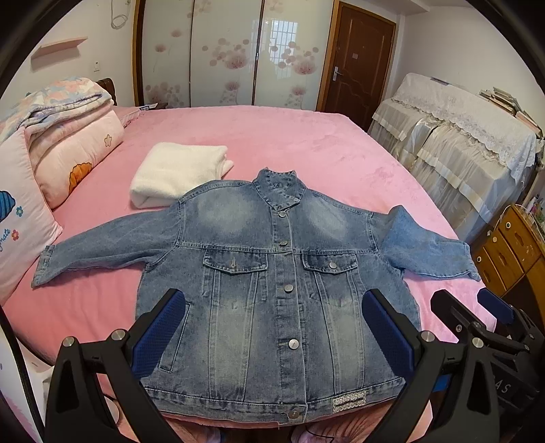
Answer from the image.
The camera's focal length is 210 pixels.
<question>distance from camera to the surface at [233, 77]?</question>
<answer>Depth: 172.2 cm.</answer>
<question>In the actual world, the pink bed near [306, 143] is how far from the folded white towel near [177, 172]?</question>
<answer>That's roughly 60.7 cm.</answer>
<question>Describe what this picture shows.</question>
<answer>A blue denim jacket lies spread out on a pink-covered bed in a bedroom, with black gripper parts visible at the lower left and right edges.</answer>
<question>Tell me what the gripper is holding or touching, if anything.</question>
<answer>The gripper does not appear to be holding anything; its fingers are open over the jacket.</answer>
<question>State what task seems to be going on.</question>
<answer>It looks like the gripper is about to fold or handle the denim jacket laid out on the bed.</answer>
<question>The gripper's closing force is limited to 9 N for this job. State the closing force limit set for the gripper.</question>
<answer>9 N</answer>
